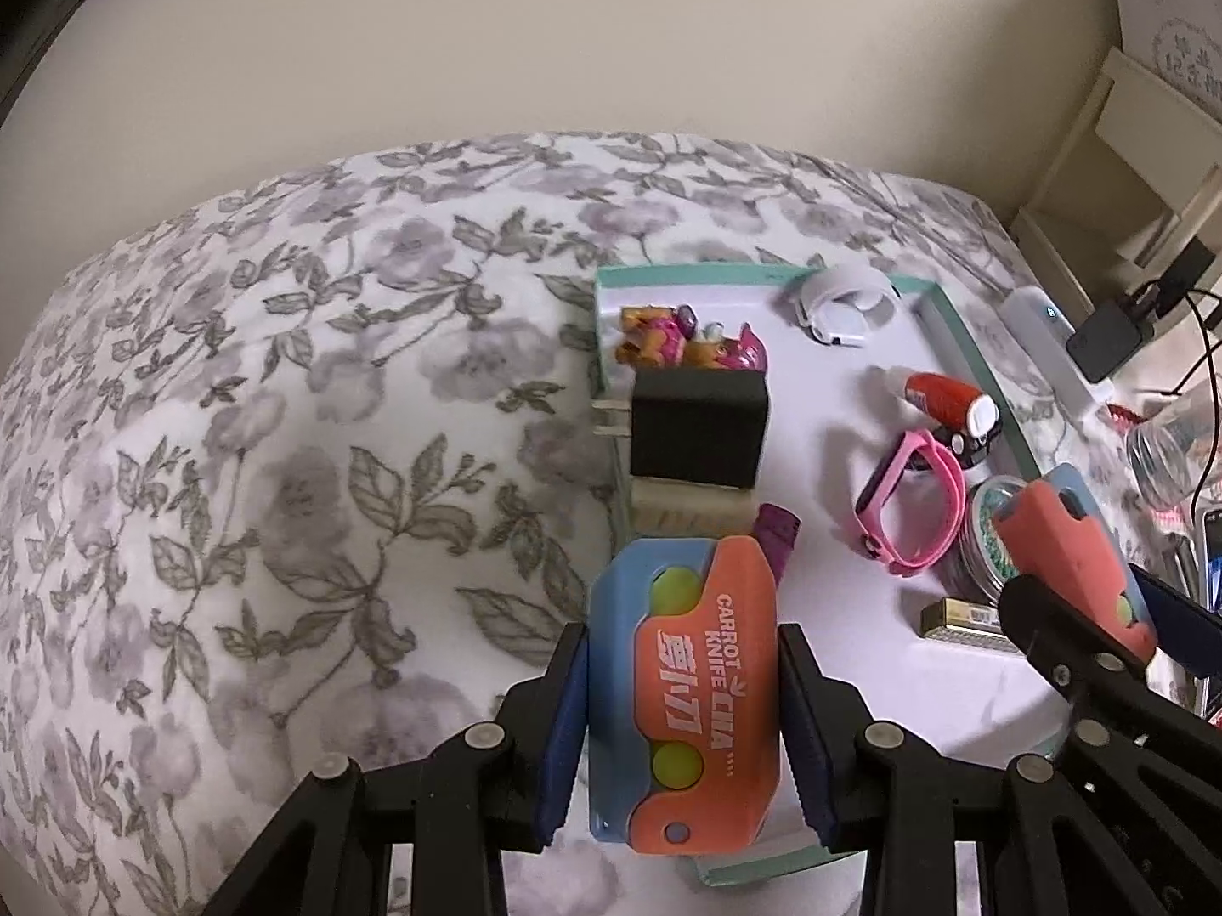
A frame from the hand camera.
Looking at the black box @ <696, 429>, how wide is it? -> about 4.9 cm
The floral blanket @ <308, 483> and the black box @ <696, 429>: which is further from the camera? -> the floral blanket
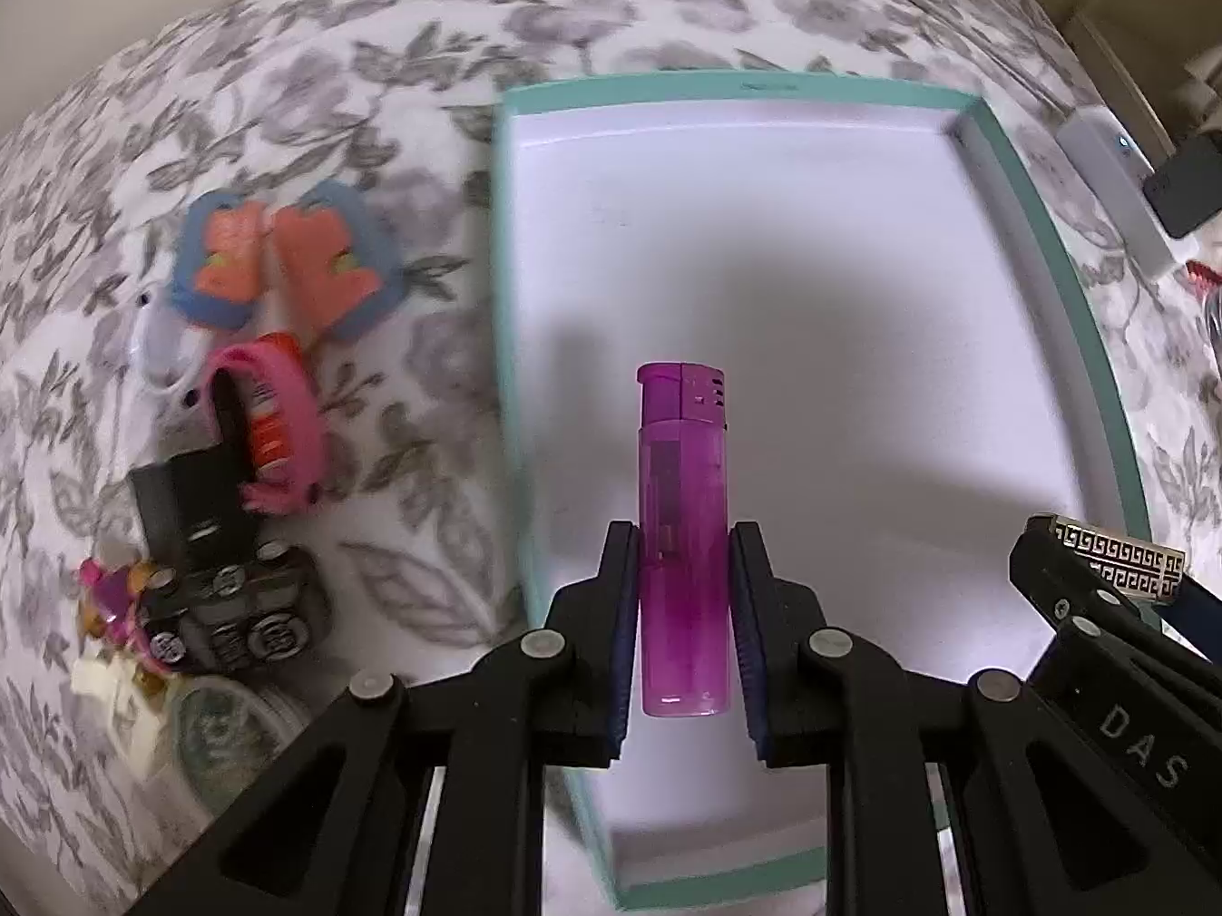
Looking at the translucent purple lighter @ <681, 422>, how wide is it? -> about 1.8 cm
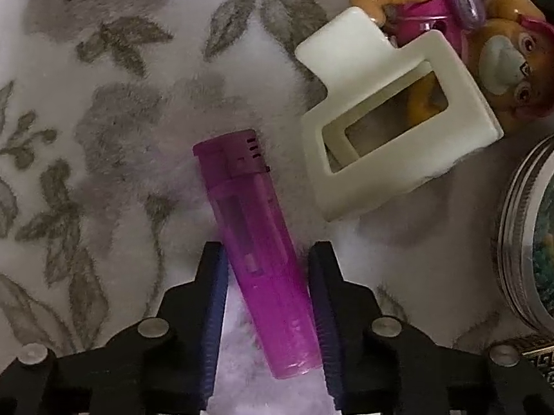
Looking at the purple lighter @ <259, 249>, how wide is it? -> about 1.9 cm
